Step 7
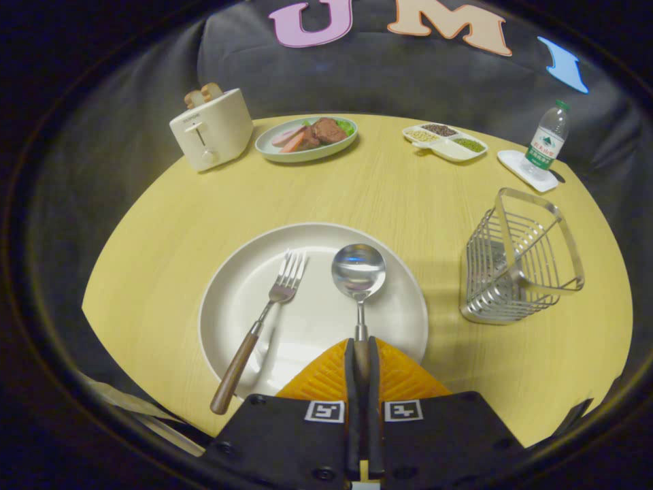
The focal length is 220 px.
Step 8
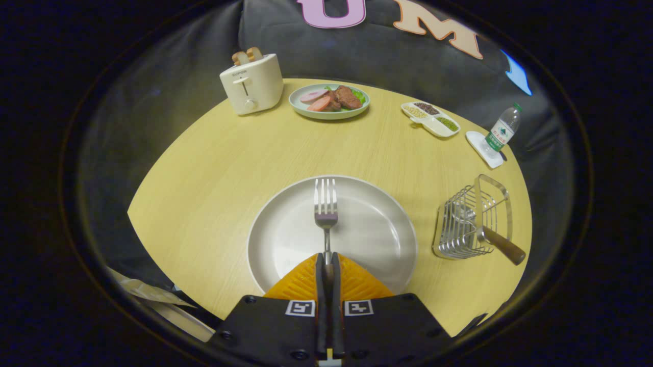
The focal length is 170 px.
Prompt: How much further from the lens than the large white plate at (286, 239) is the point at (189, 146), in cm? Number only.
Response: 13

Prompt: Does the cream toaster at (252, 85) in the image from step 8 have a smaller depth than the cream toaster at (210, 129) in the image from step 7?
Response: yes

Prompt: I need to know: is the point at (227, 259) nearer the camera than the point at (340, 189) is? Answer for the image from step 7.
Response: yes

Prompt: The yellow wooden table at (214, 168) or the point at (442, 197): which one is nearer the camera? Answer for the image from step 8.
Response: point at (442, 197)

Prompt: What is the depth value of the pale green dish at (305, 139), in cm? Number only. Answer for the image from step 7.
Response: 38

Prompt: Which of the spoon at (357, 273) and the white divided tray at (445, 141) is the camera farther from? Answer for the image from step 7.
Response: white divided tray

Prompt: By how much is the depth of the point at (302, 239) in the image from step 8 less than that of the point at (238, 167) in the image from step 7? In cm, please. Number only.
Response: 21

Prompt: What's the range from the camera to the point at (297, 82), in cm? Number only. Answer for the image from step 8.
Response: 53

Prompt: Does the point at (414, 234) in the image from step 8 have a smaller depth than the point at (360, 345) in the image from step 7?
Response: no

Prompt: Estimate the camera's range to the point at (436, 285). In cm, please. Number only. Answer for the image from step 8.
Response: 17

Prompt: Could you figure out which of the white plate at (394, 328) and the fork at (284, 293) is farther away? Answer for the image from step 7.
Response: fork

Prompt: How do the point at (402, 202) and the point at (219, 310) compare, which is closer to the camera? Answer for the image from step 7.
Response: point at (219, 310)

